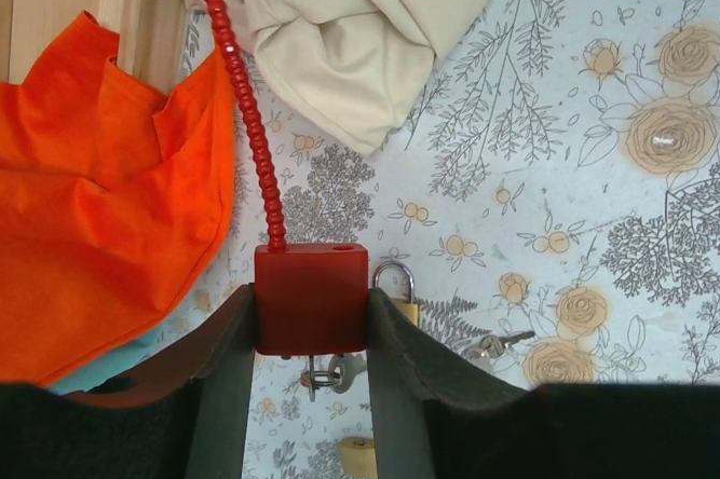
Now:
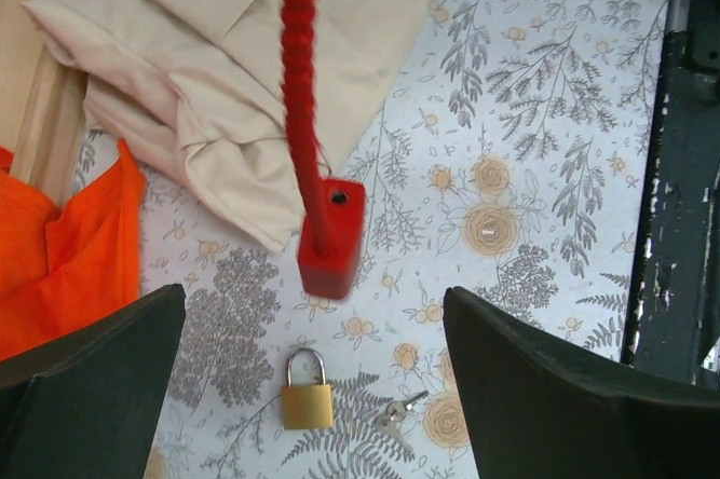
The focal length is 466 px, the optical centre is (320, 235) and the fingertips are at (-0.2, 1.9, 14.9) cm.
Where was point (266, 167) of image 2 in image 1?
[350, 53]
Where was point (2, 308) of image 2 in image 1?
[120, 193]
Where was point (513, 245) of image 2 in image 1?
[702, 162]
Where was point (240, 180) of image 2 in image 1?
[316, 71]
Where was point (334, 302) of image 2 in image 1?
[434, 215]
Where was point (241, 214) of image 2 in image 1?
[320, 111]
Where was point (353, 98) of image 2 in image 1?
out of view
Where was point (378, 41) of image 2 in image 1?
out of view
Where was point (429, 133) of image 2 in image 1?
out of view
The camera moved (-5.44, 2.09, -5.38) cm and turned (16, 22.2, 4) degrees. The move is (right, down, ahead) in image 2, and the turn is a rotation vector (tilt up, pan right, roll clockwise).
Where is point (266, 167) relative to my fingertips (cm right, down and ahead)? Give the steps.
Match in image 1: (350, 53)
Lens distortion: small
Without the rotation = (350, 53) rotated by (-16, -22.2, -4) degrees = (159, 192)
Parallax in x = 159 − 266 = -107 px
Pixels from centre = 159 − 320 = -161 px
Depth = (focal length × move right − pixels from centre × move ahead) / parallax = (466 × (-5.44) − (-161) × (-5.38)) / (-107) = (-2535.04 − 866.18) / (-107) = -3401.22 / (-107) = 31.8 cm
Right of the camera = (x − centre x) × depth / focal length = (266 − 320) × 31.8 / 466 = -3.7 cm
Down from the camera = (y − centre y) × depth / focal length = (167 − 235) × 31.8 / 466 = -4.6 cm
Offset = (right, down, depth) − fingertips = (-3.7, -4.6, 31.8) − (-0.2, 1.9, 14.9) = (-3.5, -6.5, 16.9) cm
Between the fingers? no
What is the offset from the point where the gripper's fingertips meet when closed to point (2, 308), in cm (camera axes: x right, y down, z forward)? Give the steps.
Match in image 1: (120, 193)
Lens distortion: small
Without the rotation = (120, 193) rotated by (-16, -22.2, -4) degrees = (-161, 361)
Parallax in x = -161 − 2 = -163 px
Pixels from centre = -161 − 320 = -481 px
Depth = (focal length × move right − pixels from centre × move ahead) / parallax = (466 × (-5.44) − (-481) × (-5.38)) / (-163) = (-2535.04 − 2587.78) / (-163) = -5122.82 / (-163) = 31.4 cm
Right of the camera ≈ -21.7 cm
Down from the camera ≈ 4.9 cm
Offset = (right, down, depth) − fingertips = (-21.7, 4.9, 31.4) − (-0.2, 1.9, 14.9) = (-21.5, 3.0, 16.5) cm
Between the fingers? no
